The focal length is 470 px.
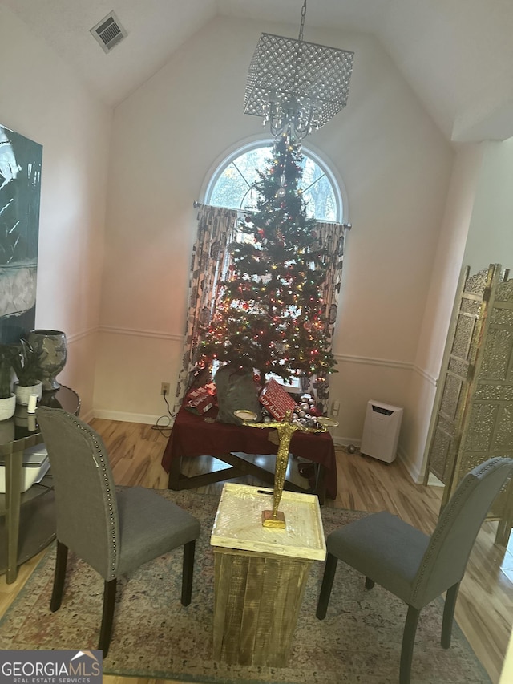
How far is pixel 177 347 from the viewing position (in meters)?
4.64

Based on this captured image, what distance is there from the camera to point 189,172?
4367 mm

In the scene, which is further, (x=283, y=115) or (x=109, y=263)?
(x=109, y=263)

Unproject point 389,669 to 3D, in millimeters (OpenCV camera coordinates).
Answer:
(606, 1486, 2135)

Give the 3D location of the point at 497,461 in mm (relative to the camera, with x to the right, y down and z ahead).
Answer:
(1022, 507, 1994)

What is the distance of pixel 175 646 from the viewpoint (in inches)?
83.0

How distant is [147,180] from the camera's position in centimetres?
437

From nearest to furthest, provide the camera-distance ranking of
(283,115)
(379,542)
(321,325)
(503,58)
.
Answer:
1. (379,542)
2. (503,58)
3. (283,115)
4. (321,325)

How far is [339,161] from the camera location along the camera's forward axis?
4387 mm

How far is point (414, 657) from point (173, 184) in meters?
3.97

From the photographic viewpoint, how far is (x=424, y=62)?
372cm

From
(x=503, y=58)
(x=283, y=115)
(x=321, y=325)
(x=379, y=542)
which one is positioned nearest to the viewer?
(x=379, y=542)

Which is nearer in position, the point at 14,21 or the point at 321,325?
the point at 14,21

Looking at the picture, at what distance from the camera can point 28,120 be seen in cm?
279

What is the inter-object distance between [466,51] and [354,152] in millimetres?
1344

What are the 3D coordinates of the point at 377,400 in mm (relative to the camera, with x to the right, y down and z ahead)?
(1216, 586, 4703)

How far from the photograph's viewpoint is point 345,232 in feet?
14.5

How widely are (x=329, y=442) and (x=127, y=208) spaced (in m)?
2.82

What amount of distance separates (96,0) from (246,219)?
1.67 metres

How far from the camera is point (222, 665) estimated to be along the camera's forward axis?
2041mm

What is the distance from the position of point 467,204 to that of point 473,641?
317cm

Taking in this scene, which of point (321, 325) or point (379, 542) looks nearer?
point (379, 542)

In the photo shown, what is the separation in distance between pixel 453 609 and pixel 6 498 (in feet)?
7.22
